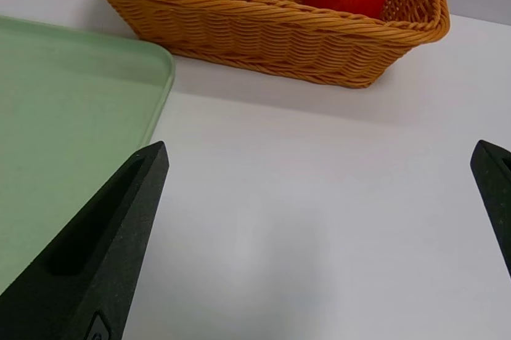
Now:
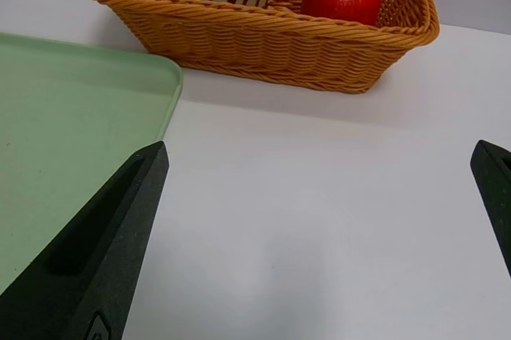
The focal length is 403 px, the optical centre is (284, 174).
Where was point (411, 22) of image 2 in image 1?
[419, 15]
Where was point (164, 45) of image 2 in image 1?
[155, 32]
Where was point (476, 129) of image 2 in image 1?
[479, 126]
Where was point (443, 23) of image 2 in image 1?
[453, 15]
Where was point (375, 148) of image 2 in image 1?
[376, 148]
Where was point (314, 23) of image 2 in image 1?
[317, 14]
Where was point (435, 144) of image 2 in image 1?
[438, 145]
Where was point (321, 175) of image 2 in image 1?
[319, 177]
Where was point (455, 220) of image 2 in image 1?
[457, 228]
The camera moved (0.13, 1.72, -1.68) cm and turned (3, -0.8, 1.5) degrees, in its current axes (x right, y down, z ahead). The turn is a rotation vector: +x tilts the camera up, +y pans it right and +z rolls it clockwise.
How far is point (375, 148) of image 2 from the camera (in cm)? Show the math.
Same point in image 1: (376, 148)
Lens distortion: small
Without the rotation = (376, 148) rotated by (-3, 0.8, -1.5) degrees = (381, 167)
Disparity in y = 167 - 148 = 19 px
Pixels from centre = 167 - 174 = -7 px
Depth = (focal length * move down - pixels from centre * move ahead) / disparity = (403 * 1.72 - (-7) * (-1.68)) / 19 = (693.16 - 11.76) / 19 = 681.4 / 19 = 35.9 cm
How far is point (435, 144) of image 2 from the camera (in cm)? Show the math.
Same point in image 1: (438, 145)
Lens distortion: small
Without the rotation = (438, 145) rotated by (-3, 0.8, -1.5) degrees = (444, 162)
Disparity in y = 162 - 144 = 18 px
Pixels from centre = 162 - 174 = -12 px
Depth = (focal length * move down - pixels from centre * move ahead) / disparity = (403 * 1.72 - (-12) * (-1.68)) / 18 = (693.16 - 20.16) / 18 = 673 / 18 = 37.4 cm
